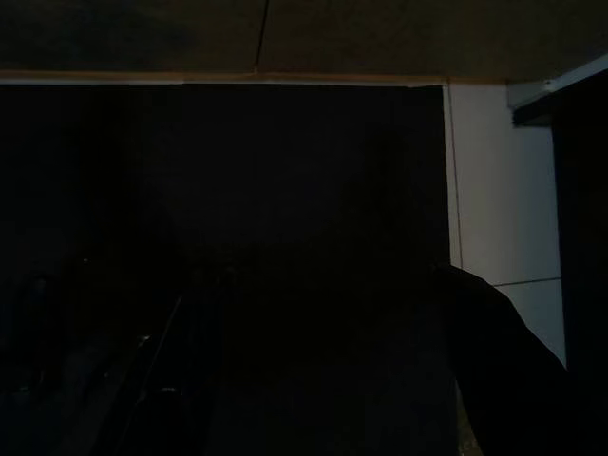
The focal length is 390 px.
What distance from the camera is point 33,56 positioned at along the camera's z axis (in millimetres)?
523

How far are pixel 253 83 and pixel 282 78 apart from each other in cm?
5.4

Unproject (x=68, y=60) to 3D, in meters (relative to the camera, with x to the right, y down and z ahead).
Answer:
(-0.329, -0.218, 0.538)

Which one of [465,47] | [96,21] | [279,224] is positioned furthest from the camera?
[279,224]

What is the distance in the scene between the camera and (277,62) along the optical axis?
1.951 ft

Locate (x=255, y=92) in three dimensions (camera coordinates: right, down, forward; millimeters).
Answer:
(-90, -227, 704)

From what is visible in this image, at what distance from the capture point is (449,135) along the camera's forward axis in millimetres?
800

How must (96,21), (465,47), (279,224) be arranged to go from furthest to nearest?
(279,224) > (465,47) > (96,21)

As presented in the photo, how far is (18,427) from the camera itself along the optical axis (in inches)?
24.49

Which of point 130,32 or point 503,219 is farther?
point 503,219

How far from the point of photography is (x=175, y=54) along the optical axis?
54.6 cm

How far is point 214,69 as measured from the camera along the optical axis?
23.59 inches

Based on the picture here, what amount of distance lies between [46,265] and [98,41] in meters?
0.37

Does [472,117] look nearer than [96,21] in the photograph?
No

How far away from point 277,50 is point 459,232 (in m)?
0.52

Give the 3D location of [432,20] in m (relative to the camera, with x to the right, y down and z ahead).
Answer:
(0.166, -0.254, 0.498)

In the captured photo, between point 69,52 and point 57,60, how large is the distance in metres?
0.03

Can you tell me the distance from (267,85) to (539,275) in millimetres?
715

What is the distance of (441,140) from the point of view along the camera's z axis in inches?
31.31

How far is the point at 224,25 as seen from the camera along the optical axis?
478 mm

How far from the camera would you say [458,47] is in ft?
1.91

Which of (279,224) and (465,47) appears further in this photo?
(279,224)

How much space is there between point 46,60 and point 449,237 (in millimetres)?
758
